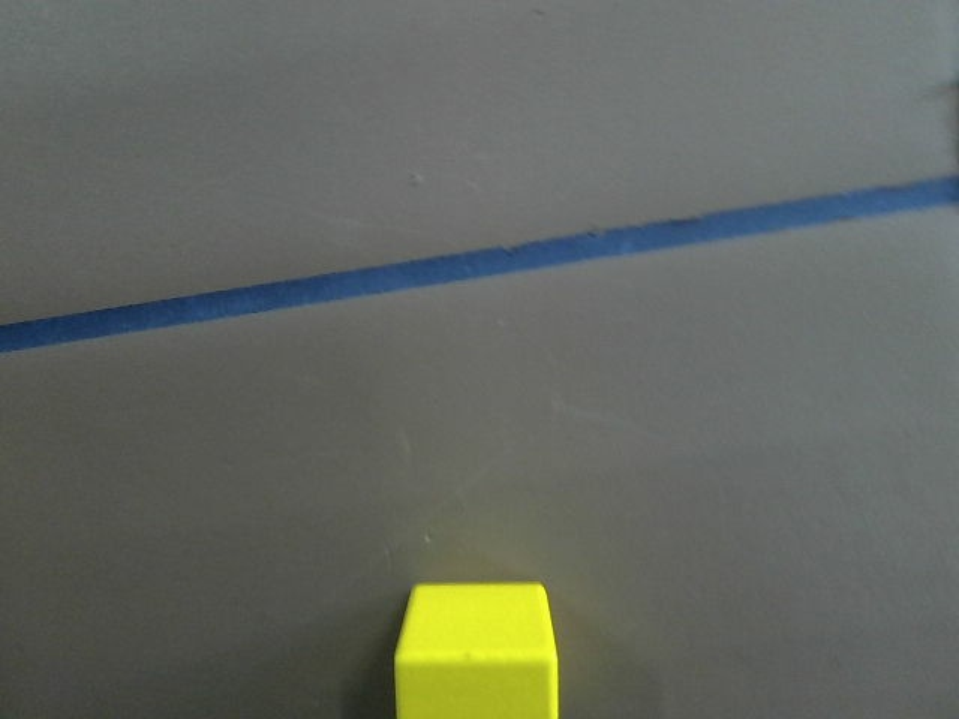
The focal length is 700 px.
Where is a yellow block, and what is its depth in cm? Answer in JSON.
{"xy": [477, 649], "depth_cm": 21.7}
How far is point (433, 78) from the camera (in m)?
0.247
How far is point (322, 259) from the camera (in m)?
0.253
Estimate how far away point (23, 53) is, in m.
0.247
